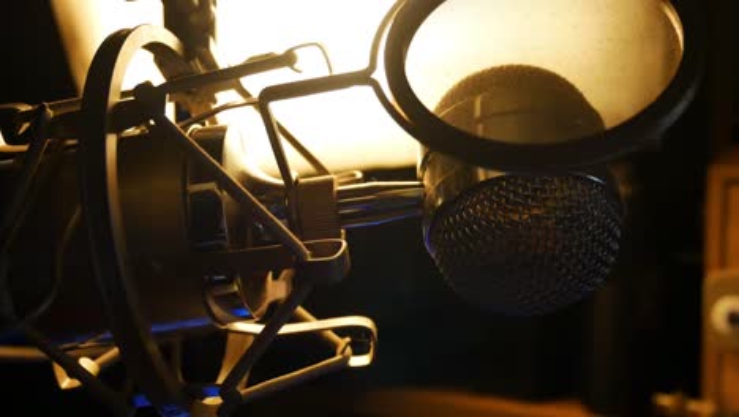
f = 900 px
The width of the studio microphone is 6 centimeters.
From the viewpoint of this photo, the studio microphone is 22 centimeters away.
